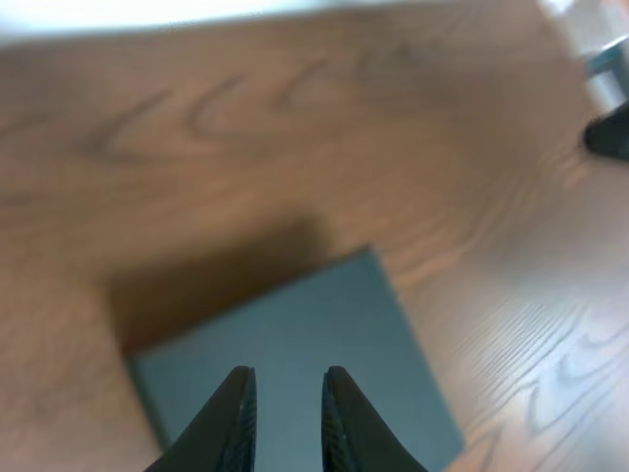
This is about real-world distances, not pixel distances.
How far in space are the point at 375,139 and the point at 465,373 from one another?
28.6cm

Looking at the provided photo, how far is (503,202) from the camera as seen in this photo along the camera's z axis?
0.60 meters

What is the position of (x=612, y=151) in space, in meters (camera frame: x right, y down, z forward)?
(0.151, -0.043, 0.225)

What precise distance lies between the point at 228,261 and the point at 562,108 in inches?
26.45

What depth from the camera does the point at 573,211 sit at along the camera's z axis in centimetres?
68.2

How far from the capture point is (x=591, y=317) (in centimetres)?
62.8

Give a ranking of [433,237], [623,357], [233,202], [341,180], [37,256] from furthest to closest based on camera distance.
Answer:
[623,357] → [433,237] → [341,180] → [233,202] → [37,256]

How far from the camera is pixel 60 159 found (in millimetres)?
334

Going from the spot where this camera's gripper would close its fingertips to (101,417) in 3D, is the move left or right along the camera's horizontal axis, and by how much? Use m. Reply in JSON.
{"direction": "left", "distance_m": 0.149}

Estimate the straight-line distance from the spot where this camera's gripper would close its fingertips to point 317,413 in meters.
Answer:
0.22

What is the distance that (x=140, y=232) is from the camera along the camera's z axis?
0.35 m

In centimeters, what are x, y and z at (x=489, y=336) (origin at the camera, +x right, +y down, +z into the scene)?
(20.6, 11.9, 51.7)

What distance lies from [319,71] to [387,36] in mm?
144

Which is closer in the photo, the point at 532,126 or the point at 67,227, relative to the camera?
the point at 67,227

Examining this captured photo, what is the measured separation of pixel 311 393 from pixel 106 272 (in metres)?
0.18

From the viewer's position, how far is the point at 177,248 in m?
0.36

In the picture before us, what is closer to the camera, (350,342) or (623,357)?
(350,342)

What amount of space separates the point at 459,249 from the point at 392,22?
32.5 centimetres

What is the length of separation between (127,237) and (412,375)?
256mm

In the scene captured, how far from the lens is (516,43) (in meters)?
0.74

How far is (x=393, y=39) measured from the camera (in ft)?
1.92

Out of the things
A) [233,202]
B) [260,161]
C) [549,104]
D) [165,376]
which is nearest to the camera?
[165,376]

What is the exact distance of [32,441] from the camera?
0.903 ft

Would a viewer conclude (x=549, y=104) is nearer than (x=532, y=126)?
No

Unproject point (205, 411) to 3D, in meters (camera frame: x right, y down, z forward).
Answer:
(-0.018, 0.029, 0.070)

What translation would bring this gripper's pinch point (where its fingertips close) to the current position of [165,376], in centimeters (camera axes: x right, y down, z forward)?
(-8.4, 5.2, 15.9)

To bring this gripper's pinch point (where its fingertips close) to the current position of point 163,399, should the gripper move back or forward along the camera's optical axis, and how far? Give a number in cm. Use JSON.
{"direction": "forward", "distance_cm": 15.4}
